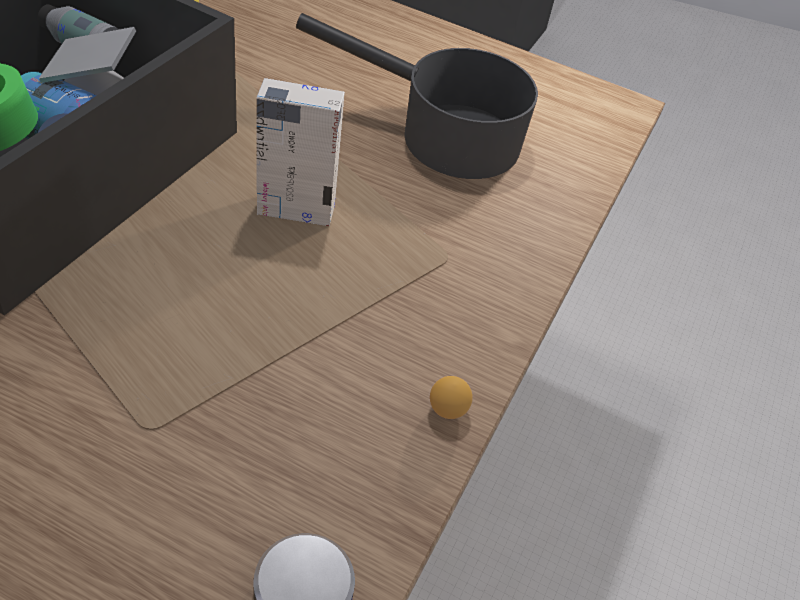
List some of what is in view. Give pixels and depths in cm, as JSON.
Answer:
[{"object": "pot", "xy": [456, 93], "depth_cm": 124.1}, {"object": "tile", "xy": [88, 55], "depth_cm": 100.9}]

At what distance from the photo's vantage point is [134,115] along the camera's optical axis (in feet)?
3.097

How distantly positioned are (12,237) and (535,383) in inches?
51.39

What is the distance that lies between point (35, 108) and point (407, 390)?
0.524 meters

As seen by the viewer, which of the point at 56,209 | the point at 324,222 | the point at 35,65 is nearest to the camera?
the point at 56,209

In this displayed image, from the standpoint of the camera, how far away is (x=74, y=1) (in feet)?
3.720

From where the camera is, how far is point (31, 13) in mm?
1124

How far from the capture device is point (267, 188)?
1018mm

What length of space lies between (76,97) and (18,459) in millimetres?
423

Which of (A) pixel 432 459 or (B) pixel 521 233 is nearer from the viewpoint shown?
(A) pixel 432 459

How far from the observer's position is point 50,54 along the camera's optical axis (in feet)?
3.890

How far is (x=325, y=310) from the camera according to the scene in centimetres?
96.2

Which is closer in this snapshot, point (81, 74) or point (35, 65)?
point (81, 74)

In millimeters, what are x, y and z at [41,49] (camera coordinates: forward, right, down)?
(1167, -488, -341)

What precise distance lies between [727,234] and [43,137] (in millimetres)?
1975

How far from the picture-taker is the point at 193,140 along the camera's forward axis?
1.069 metres

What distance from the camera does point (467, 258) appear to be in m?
1.049

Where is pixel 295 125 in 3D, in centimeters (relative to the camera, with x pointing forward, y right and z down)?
(94.7, -11.5, -19.3)
